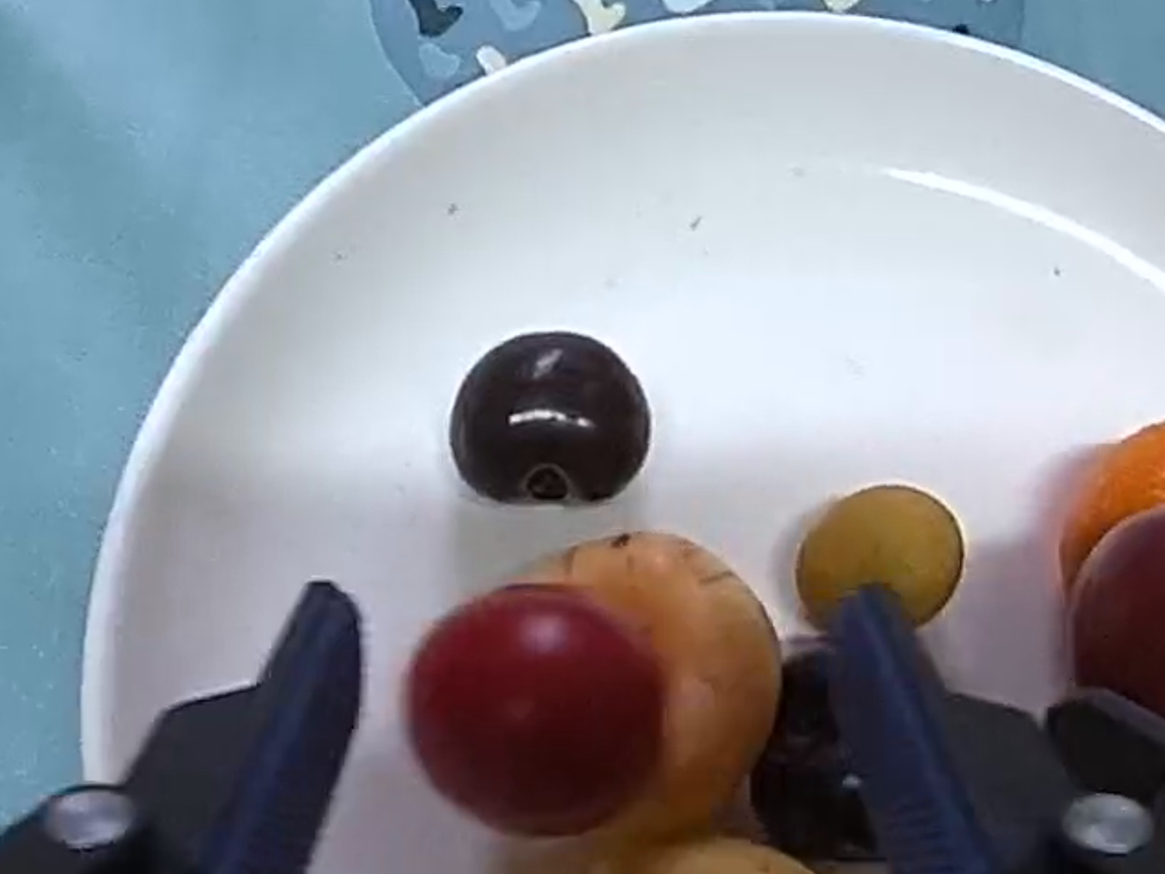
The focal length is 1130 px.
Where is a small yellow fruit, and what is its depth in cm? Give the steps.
Location: (880, 552)
Endpoints: (793, 558), (965, 554)
Size in the image = √((965 − 793)² + (558 − 554)²) = 172 px
Physical size ≈ 2.8 cm
Distance = focal length × physical size ÷ size in the image = 1130 × 2.8 ÷ 172 = 18.4 cm
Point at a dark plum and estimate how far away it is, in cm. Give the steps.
Location: (550, 420)
Endpoints: (449, 418), (649, 418)
Size in the image = 649 − 449 = 200 px
Physical size ≈ 3.2 cm
Distance = focal length × physical size ÷ size in the image = 1130 × 3.2 ÷ 200 = 18.1 cm
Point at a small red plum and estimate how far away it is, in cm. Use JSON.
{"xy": [535, 708], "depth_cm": 12.8}
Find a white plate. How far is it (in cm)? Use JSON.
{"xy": [962, 182], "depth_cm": 22.6}
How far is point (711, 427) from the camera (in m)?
0.204
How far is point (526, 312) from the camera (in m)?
0.209
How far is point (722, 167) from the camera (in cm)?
22.1
